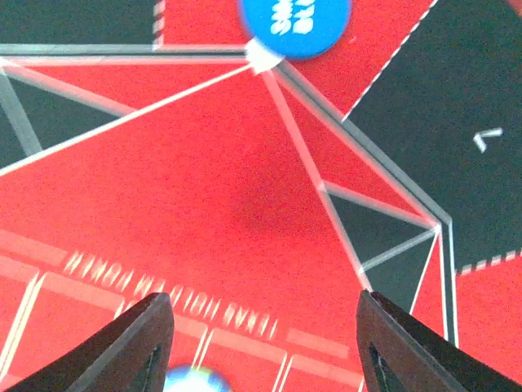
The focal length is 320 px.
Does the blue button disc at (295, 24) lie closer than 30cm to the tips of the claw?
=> yes
